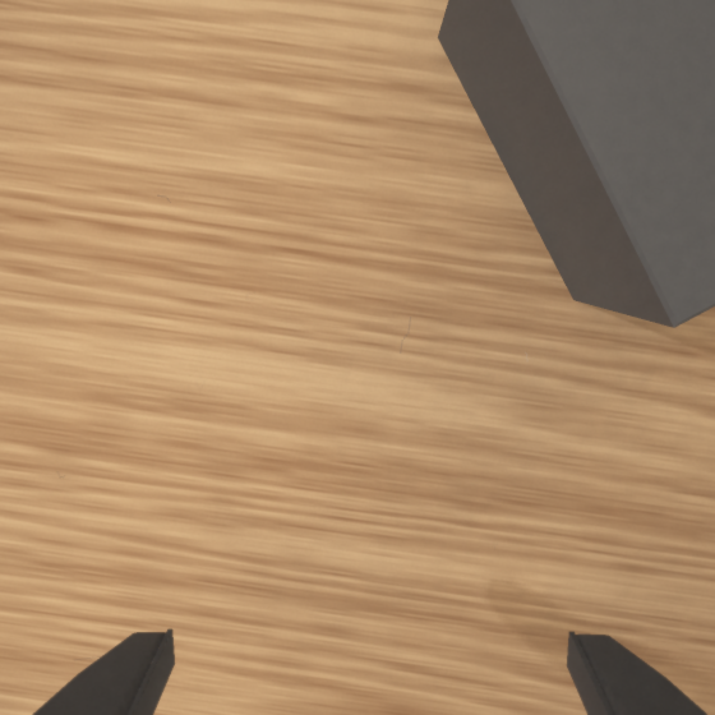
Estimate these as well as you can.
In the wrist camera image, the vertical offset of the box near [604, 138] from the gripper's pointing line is 8.6 cm up.
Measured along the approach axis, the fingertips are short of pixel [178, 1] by 9.9 cm.
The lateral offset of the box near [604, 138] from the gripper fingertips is 4.3 cm right.
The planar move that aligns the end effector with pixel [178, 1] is 5.3 cm left and 12.9 cm up.
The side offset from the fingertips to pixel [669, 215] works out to 5.5 cm right.
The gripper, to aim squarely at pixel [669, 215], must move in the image up.
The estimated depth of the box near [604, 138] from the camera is 12.3 cm.
